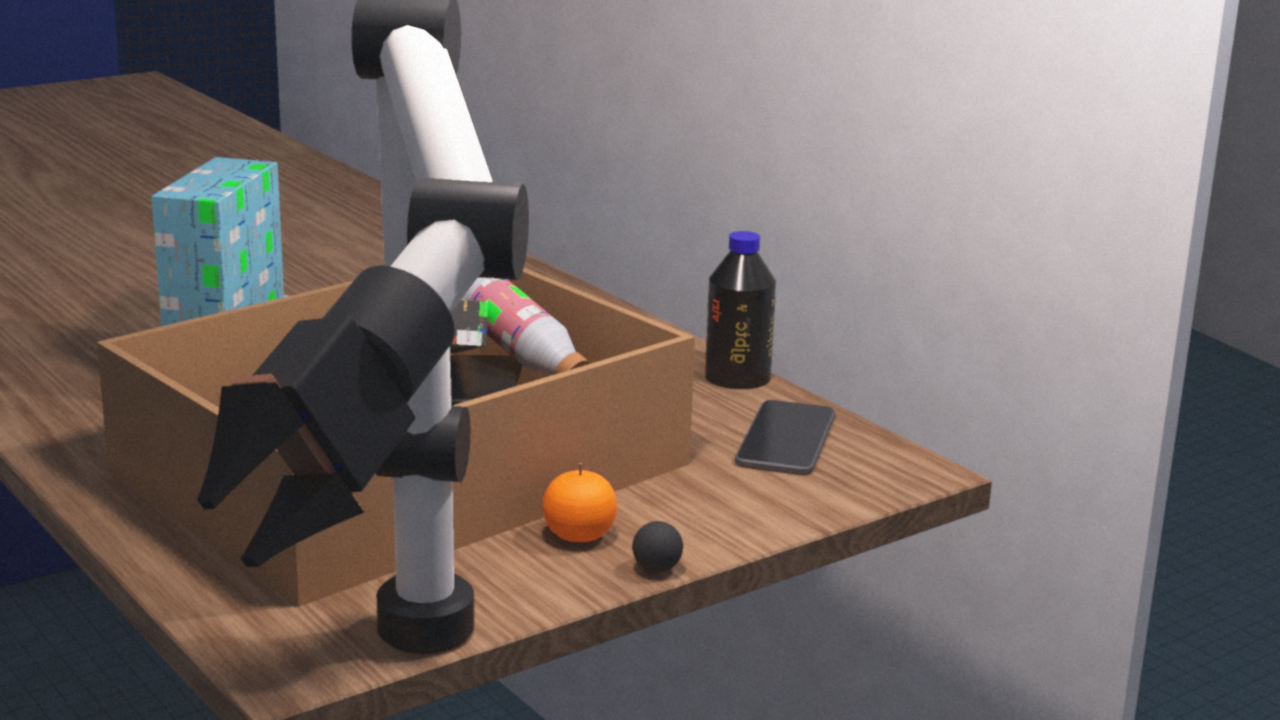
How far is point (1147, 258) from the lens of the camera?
5.516ft

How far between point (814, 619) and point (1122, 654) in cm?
47.7

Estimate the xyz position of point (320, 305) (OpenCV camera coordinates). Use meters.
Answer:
(-0.289, -0.049, 1.647)

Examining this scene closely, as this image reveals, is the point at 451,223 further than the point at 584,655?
No

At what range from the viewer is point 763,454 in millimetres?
1608

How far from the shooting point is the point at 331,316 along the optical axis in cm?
92.3

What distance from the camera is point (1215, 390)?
4124 millimetres

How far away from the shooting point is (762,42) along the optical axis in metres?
2.064

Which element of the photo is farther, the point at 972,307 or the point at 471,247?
the point at 972,307

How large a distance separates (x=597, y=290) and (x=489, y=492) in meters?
0.609

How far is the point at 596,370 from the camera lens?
1492 millimetres

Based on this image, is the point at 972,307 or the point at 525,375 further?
the point at 972,307

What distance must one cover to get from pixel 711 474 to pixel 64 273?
2.813 ft

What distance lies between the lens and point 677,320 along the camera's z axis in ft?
7.567

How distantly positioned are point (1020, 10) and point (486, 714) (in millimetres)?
1505

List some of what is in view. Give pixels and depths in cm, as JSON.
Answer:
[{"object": "bottle", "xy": [740, 317], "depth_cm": 174.1}, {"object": "ball", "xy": [657, 546], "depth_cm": 139.4}]

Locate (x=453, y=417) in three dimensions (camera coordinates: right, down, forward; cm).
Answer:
(-12.8, 3.9, 124.8)

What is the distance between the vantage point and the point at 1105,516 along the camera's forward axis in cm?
178.6
